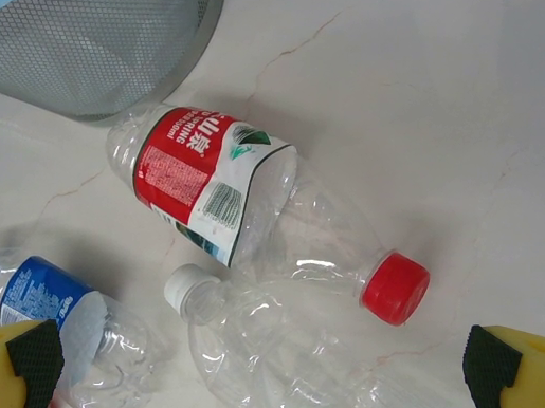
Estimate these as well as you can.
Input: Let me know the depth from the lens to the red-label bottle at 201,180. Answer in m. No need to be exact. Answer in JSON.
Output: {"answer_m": 0.26}
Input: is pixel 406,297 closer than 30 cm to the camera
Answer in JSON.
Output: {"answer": true}
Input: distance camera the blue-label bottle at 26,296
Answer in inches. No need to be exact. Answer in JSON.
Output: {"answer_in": 12}
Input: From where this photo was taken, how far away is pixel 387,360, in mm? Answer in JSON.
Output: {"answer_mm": 225}
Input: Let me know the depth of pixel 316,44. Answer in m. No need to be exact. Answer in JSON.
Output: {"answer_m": 0.29}
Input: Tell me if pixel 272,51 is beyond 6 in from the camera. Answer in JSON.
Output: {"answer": true}
